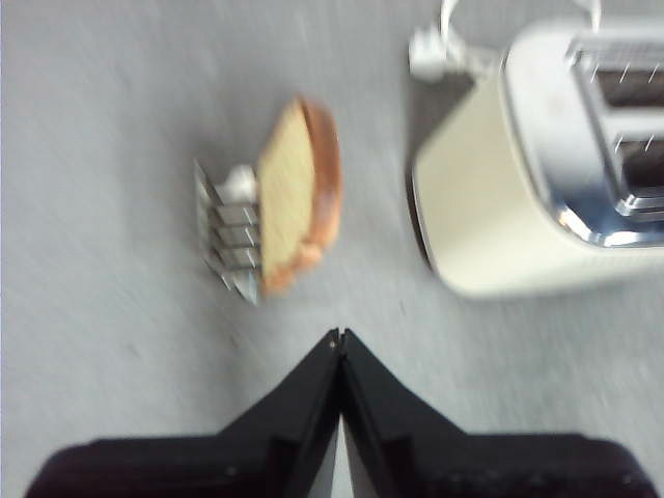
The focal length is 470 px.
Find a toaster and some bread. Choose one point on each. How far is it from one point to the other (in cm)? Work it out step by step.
Toaster: pixel (537, 181), depth ~ 27.1 cm
Bread: pixel (298, 163), depth ~ 31.5 cm
Gap in the image plane ~ 14.2 cm
Depth gap = 31.5 - 27.1 = 4.4 cm
Distance = sqrt(gap in the image plane**2 + depth gap**2) = sqrt(14.2**2 + 4.4**2) = 14.9 cm
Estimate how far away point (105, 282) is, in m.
0.376
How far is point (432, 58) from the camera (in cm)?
48.3
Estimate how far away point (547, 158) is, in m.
0.275
